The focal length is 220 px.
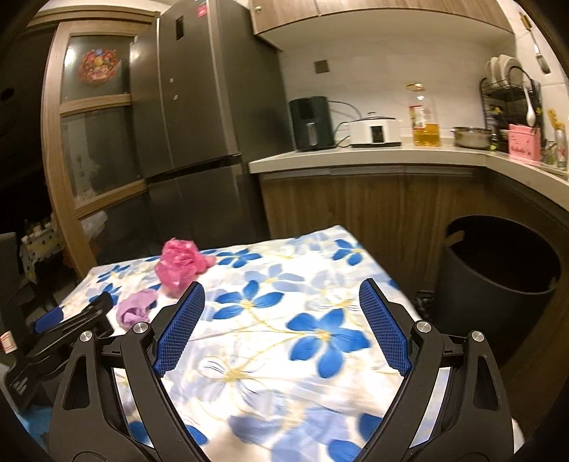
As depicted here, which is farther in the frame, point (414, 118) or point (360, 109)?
point (360, 109)

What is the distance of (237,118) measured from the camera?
82.0 centimetres

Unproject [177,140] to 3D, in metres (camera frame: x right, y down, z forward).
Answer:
(-0.486, -0.399, 0.869)

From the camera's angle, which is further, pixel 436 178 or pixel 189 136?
pixel 189 136

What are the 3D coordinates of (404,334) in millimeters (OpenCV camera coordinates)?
(48, 42, 67)

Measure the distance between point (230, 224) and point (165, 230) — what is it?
54.8 centimetres

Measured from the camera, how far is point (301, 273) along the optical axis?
371 mm

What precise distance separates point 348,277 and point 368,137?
0.785m

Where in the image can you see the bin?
(498, 281)

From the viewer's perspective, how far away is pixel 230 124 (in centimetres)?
78.2

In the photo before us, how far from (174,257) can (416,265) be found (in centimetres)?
89.4

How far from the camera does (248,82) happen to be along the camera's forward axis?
861mm

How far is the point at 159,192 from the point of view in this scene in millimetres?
1076

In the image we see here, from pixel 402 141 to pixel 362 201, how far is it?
0.575m

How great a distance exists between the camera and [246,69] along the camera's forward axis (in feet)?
2.741

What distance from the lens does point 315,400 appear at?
14.6 cm

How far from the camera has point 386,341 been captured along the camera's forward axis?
76 mm

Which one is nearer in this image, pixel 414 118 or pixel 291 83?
pixel 414 118
